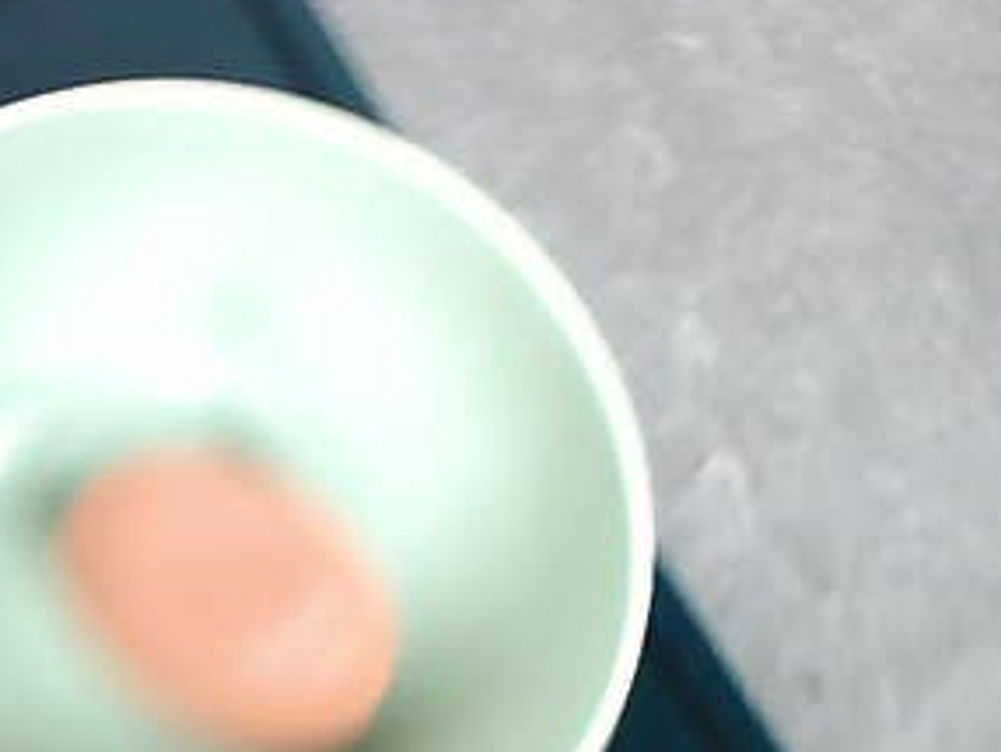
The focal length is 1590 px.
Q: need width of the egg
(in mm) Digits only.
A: 46
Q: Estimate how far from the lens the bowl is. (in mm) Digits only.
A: 271
